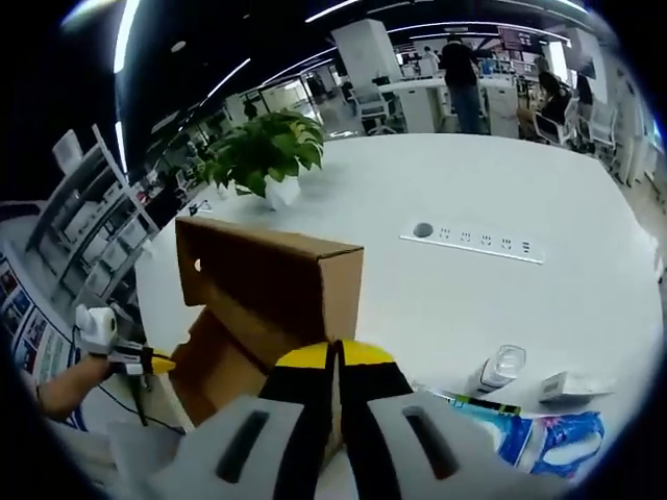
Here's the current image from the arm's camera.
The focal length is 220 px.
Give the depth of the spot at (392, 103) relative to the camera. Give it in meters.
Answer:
2.579
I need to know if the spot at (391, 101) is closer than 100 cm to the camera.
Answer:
no
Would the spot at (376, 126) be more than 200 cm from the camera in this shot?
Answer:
yes
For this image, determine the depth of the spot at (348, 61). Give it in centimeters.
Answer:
387.0
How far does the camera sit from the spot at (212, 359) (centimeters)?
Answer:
33.4
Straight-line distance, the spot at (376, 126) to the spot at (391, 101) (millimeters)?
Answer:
511
